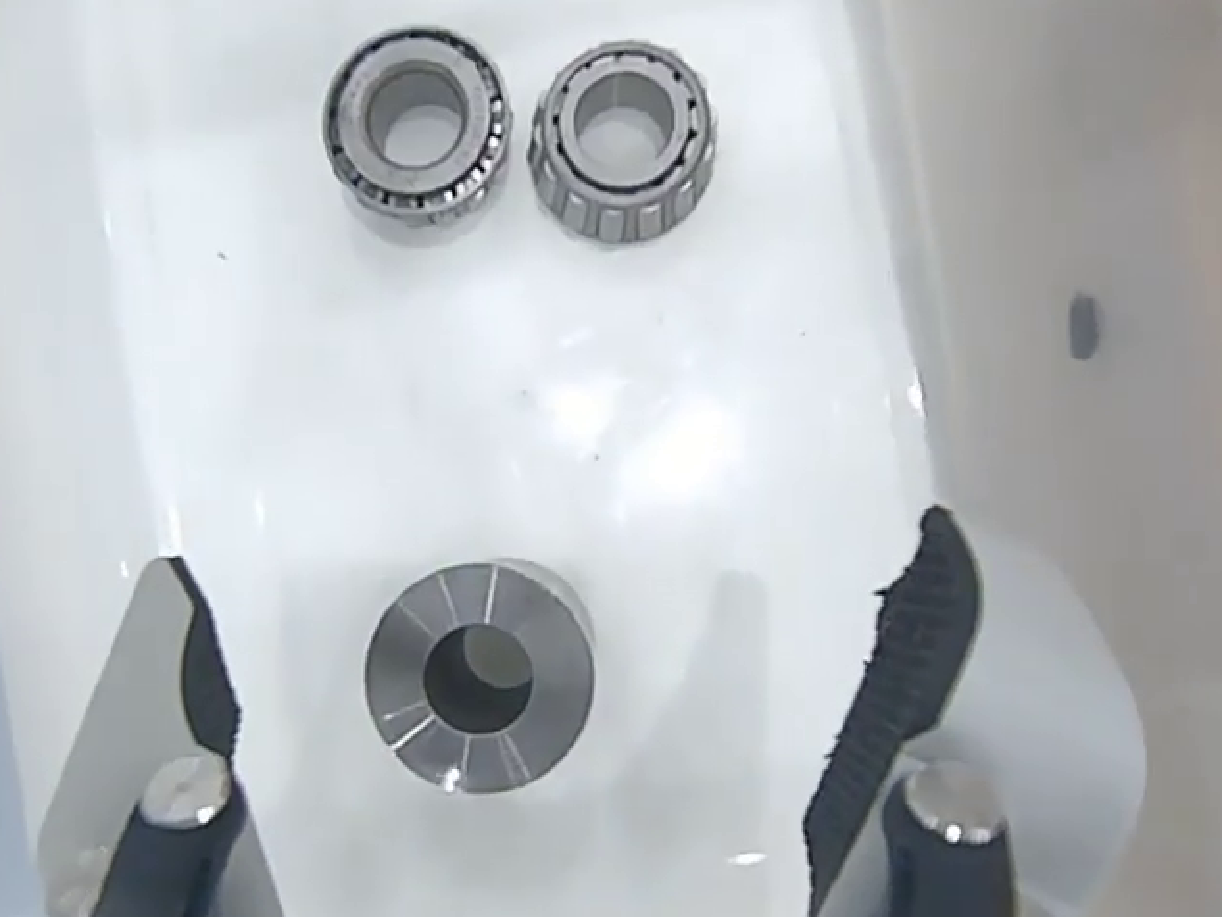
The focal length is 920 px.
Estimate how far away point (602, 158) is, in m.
0.187
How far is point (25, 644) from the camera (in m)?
0.204
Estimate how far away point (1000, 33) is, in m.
0.144
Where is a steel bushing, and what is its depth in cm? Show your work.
Position in the image: (623, 123)
Endpoints: (622, 43), (622, 243)
Size in the image = 243 − 43 = 200 px
Actual size ≈ 3.9 cm
Distance from the camera = focal length × actual size ÷ size in the image = 920 × 3.9 ÷ 200 = 17.9 cm
